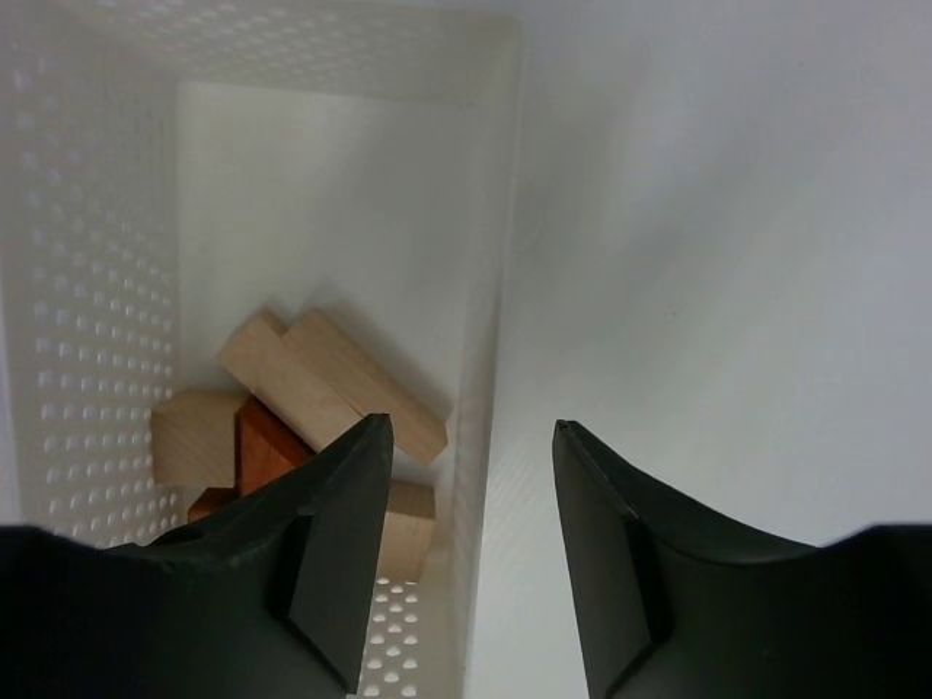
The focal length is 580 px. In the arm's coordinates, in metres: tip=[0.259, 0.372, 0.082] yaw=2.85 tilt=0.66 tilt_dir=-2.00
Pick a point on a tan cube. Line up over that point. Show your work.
Tan cube: at (195, 423)
Going straight down, the gripper lands at: (444, 361)
Gap right in the image ≈ -0.098 m
Gap up in the image ≈ -0.018 m
Image right, in the arm's axes = (cos(yaw), sin(yaw)) = (cos(2.85), sin(2.85)) = (-0.958, 0.287)
Image up, in the arm's axes = (-sin(yaw), cos(yaw)) = (-0.287, -0.958)
Move = gap right · image right + gap up · image up = -0.098 · (-0.958, 0.287) + (-0.018) · (-0.287, -0.958) = (0.099, -0.011) m
New position = tip + move = (0.259, 0.372) + (0.099, -0.011) = (0.358, 0.361) m
Distance to move = √(0.099² + (-0.011)²) = 0.100 m
Lined up before moving (within 0.02 m)? 0.100 ≥ 0.02, so no
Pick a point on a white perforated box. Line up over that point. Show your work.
White perforated box: at (214, 160)
Going straight down, the gripper lands at: (444, 361)
Gap right in the image ≈ -0.087 m
Gap up in the image ≈ 0.081 m
Image right, in the arm's axes = (cos(yaw), sin(yaw)) = (cos(2.85), sin(2.85)) = (-0.958, 0.287)
Image up, in the arm's axes = (-sin(yaw), cos(yaw)) = (-0.287, -0.958)
Move = gap right · image right + gap up · image up = -0.087 · (-0.958, 0.287) + 0.081 · (-0.287, -0.958) = (0.060, -0.103) m
New position = tip + move = (0.259, 0.372) + (0.060, -0.103) = (0.319, 0.269) m
Distance to move = √(0.060² + (-0.103)²) = 0.119 m
Lined up before moving (within 0.02 m)? 0.119 ≥ 0.02, so no
